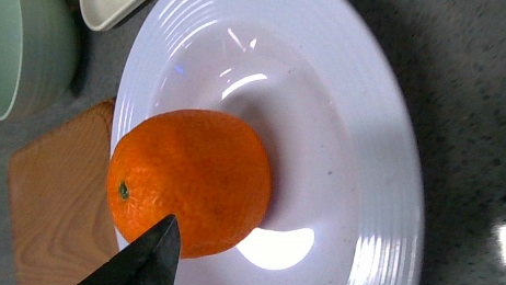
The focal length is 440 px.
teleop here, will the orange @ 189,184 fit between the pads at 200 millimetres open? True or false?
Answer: true
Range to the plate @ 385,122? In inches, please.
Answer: Its depth is about 6 inches.
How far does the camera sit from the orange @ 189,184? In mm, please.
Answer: That's 177 millimetres.
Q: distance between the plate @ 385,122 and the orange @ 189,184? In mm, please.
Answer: Somewhere around 84 millimetres.
